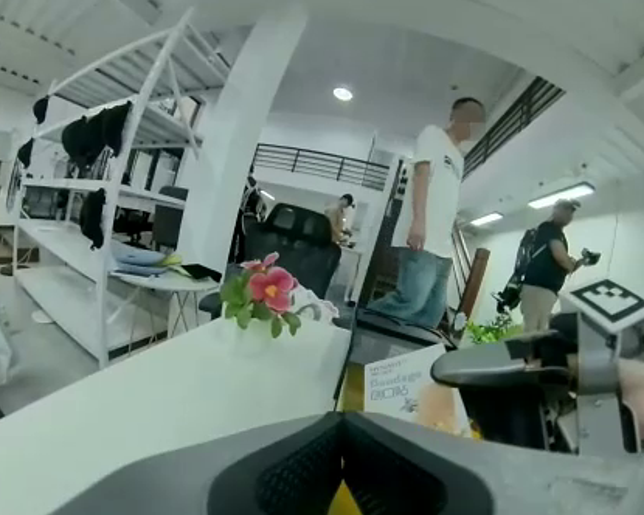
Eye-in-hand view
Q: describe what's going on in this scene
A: it's a bright, mostly white indoor workspace seen through a wide-angle lens, with a gripper's dark jaws at the bottom edge. a pink flower and a box sit near a white surface up front, with white shelving on the left. a few people are standing around further back, including one in a white t-shirt and jeans and another in a dark top wearing a backpack.
Q: Can you tell how far the bandage box at x=398, y=380 is from the camera?
A: 0.20 m
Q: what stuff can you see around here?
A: there's a pink flower with green leaves, a bandage box, a black office chair, white metal shelves with dark items hanging off them, a few people and a black-and-white marker on a gripper.
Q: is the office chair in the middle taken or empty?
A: looks empty
